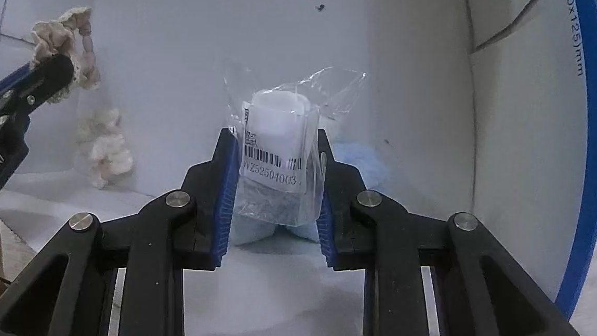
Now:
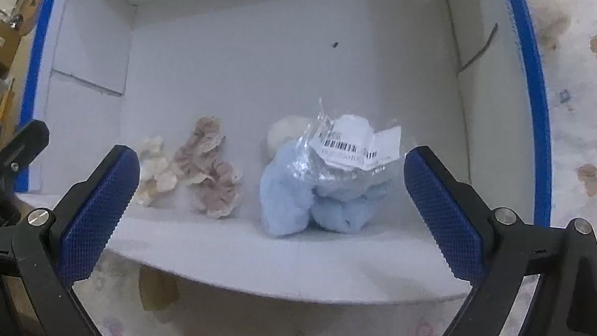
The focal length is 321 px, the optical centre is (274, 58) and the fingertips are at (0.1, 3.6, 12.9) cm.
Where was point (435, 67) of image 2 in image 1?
[444, 42]
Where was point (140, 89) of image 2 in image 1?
[100, 54]
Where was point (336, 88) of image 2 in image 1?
[321, 59]
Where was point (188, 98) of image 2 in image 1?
[151, 64]
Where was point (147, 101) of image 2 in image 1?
[107, 68]
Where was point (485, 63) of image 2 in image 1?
[514, 40]
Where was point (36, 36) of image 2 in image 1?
out of view
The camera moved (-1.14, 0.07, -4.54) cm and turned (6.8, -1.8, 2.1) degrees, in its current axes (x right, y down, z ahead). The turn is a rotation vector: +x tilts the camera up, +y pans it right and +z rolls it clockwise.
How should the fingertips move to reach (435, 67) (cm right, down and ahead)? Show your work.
Match in image 1: (444, 42)
Lens distortion: noticeable, but triangulation still works here
With the camera's turn undone = (444, 42) rotated by (-6.8, 1.8, -2.1) degrees = (457, 74)
Disparity in x = 457 - 435 = 22 px
Pixels from centre = 457 - 274 = 183 px
Depth = (focal length * move right - pixels from centre * move ahead) / disparity = (321 * (-1.14) - 183 * (-4.54)) / 22 = (-365.94 - (-830.82)) / 22 = 464.88 / 22 = 21.1 cm
Right of the camera: about 11.7 cm
Down from the camera: about 0.6 cm
Offset = (right, down, depth) - fingertips = (11.7, 0.6, 21.1) - (0.1, 3.6, 12.9) = (11.6, -3.0, 8.2) cm
If I closed now, would that point be between the fingertips? no
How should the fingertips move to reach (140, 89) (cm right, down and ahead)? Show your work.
Match in image 1: (100, 54)
Lens distortion: too large to triangulate
Estimated depth: about 31.1 cm
Right of the camera: about -13.9 cm
Down from the camera: about 3.1 cm
Offset = (right, down, depth) - fingertips = (-13.9, 3.1, 31.1) - (0.1, 3.6, 12.9) = (-14.0, -0.5, 18.2) cm
If I closed now, would that point be between the fingertips? no
